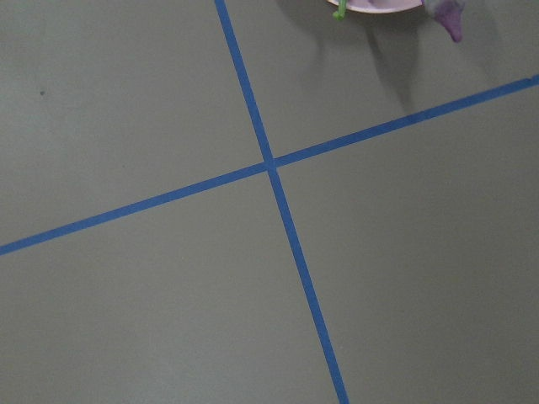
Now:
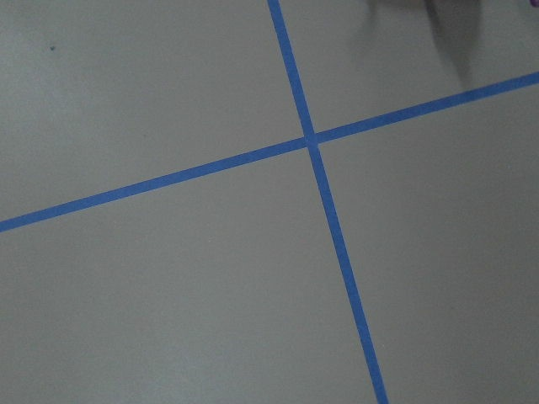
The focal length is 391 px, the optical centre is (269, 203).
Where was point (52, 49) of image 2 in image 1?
[42, 93]
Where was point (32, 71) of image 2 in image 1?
[25, 113]
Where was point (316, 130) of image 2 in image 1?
[274, 156]
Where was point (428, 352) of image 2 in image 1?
[383, 353]
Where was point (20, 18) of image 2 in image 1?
[14, 67]
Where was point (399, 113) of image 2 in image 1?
[348, 138]
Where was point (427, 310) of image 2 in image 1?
[381, 315]
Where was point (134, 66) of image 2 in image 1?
[113, 105]
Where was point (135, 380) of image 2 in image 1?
[123, 384]
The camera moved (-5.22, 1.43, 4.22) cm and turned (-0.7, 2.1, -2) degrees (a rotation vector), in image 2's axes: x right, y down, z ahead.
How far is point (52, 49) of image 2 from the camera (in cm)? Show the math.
In image 1: (42, 93)
Lens distortion: small
Corrected for the turn = (42, 93) rotated by (0.7, -2.1, 2) degrees = (26, 77)
Parallax in y = 77 − 49 = 28 px
Pixels from centre = 77 − 203 = -126 px
Depth = (focal length × move down − pixels from centre × move ahead) / parallax = (391 × 1.43 − (-126) × 4.22) / 28 = (559.13 − (-531.72)) / 28 = 1090.85 / 28 = 39.0 cm
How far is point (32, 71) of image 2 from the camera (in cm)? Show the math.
In image 1: (25, 113)
Lens distortion: small
Corrected for the turn = (25, 113) rotated by (0.7, -2.1, 2) degrees = (7, 97)
Parallax in y = 97 − 71 = 26 px
Pixels from centre = 97 − 203 = -106 px
Depth = (focal length × move down − pixels from centre × move ahead) / parallax = (391 × 1.43 − (-106) × 4.22) / 26 = (559.13 − (-447.32)) / 26 = 1006.45 / 26 = 38.7 cm
